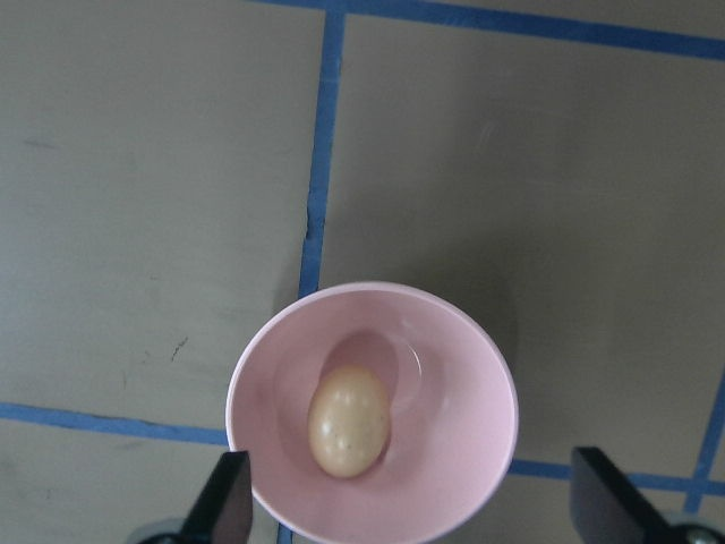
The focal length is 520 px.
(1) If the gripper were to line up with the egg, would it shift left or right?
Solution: left
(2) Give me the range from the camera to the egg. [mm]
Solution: 271
